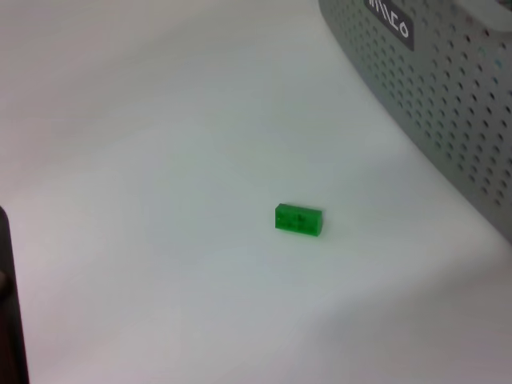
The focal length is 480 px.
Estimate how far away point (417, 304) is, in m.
0.29
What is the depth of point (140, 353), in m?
0.32
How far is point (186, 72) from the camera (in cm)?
45.6
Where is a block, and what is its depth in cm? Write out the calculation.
Position in the image: (298, 220)
Endpoints: (275, 216), (322, 223)
Span in pixels = √((322 - 275)² + (223 - 216)²) = 48 px
Real span ≈ 3.3 cm
Distance = focal length × real span / span in pixels = 480 × 3.3 / 48 = 33.0 cm
